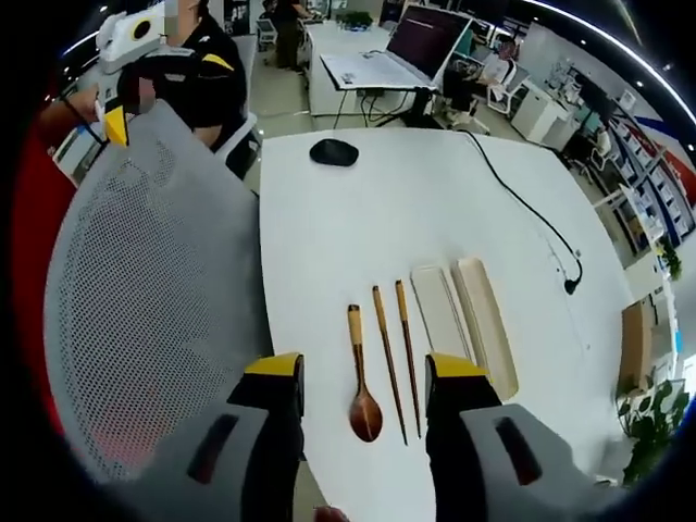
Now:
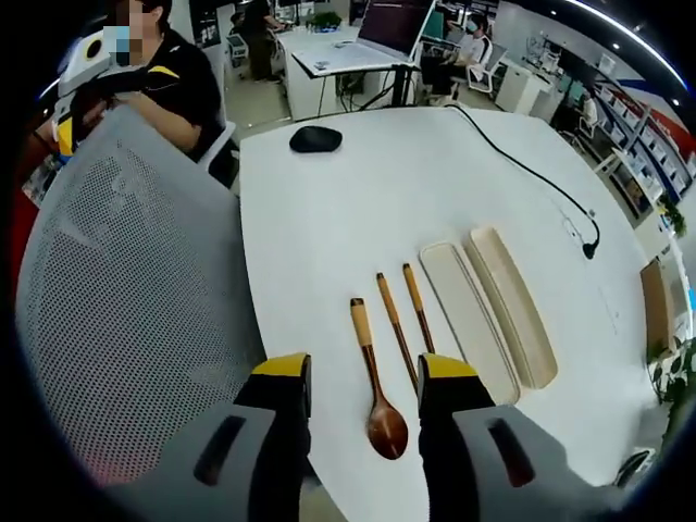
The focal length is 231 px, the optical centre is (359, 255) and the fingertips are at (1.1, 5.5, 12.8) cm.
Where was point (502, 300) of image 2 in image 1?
[477, 323]
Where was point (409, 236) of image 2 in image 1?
[404, 256]
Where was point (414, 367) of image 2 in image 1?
[395, 367]
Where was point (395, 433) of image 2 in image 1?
[371, 419]
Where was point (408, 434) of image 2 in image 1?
[383, 421]
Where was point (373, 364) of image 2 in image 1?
[361, 361]
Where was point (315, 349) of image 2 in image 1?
[311, 344]
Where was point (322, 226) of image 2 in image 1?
[331, 238]
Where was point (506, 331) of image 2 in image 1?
[476, 349]
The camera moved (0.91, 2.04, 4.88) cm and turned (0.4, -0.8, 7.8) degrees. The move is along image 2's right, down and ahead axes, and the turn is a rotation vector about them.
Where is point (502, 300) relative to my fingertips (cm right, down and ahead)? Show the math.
Match in image 1: (477, 323)
Lens distortion: too large to triangulate
Depth ≈ 24.3 cm
Right of the camera ≈ 17.8 cm
Down from the camera ≈ 5.6 cm
From the fingertips = (right, down, depth) − fingertips = (17.8, 5.6, 24.3) − (1.1, 5.5, 12.8) = (16.7, 0.1, 11.5) cm
Would the fingertips close on that exact spot? no
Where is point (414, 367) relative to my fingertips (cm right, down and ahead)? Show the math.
Match in image 1: (395, 367)
Lens distortion: small
With the camera's turn undone = (395, 367) rotated by (-0.4, 0.8, -7.8) degrees = (414, 363)
Parallax in y = 363 − 367 = -4 px, too small to triangulate
Depth ≈ 22.5 cm
Right of the camera ≈ 6.0 cm
Down from the camera ≈ 12.1 cm
From the fingertips = (right, down, depth) − fingertips = (6.0, 12.1, 22.5) − (1.1, 5.5, 12.8) = (4.9, 6.6, 9.7) cm
Would the fingertips close on that exact spot? no
